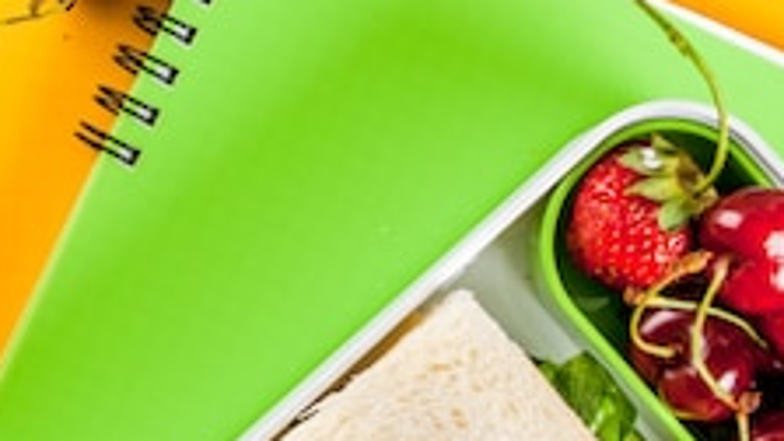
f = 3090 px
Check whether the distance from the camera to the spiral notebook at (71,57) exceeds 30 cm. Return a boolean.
true
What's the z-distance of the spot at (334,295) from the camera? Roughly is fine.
approx. 57 cm
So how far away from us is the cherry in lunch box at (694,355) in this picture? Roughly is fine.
approx. 52 cm
